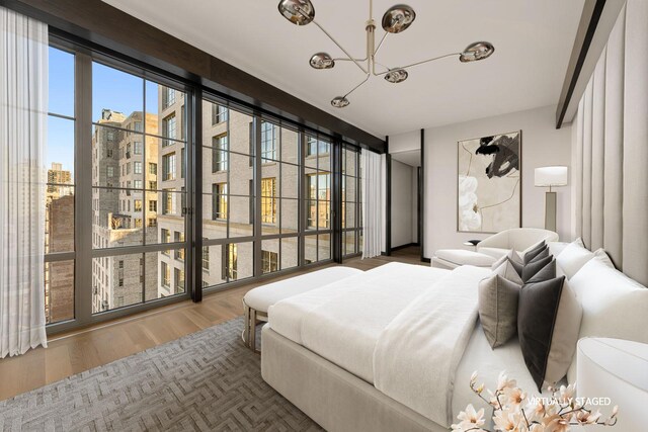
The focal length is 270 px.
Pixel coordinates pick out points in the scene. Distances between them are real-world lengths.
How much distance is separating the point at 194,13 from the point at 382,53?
6.12ft

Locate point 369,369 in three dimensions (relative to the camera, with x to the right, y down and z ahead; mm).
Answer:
(202, 688, 1191)

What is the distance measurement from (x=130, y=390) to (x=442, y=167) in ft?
18.3

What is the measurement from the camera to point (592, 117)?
209cm

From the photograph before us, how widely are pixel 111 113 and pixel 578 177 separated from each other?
4625 mm

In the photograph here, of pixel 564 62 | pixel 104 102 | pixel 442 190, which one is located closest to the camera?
pixel 104 102

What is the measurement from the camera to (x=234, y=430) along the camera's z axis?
134 cm

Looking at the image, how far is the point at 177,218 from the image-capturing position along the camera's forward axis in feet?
10.2

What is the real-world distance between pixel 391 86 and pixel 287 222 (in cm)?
256

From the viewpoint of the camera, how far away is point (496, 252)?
137 inches

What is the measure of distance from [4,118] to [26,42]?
60cm

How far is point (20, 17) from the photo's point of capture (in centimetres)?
195

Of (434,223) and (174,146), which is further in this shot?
(434,223)

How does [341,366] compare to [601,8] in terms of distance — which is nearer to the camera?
[341,366]

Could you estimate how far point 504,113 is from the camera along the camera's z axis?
4.65 m

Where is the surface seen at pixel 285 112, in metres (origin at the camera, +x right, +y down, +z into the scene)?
(-0.56, -1.50, 3.86)

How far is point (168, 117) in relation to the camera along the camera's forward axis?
3.00m

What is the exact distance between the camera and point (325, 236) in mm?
5246

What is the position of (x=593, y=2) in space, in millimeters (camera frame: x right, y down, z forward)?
(1854, -1468, 1830)

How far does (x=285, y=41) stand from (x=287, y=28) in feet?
0.67

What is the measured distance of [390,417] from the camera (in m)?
1.08

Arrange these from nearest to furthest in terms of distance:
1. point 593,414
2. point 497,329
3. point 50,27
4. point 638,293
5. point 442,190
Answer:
point 593,414 < point 638,293 < point 497,329 < point 50,27 < point 442,190

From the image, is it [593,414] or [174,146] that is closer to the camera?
[593,414]
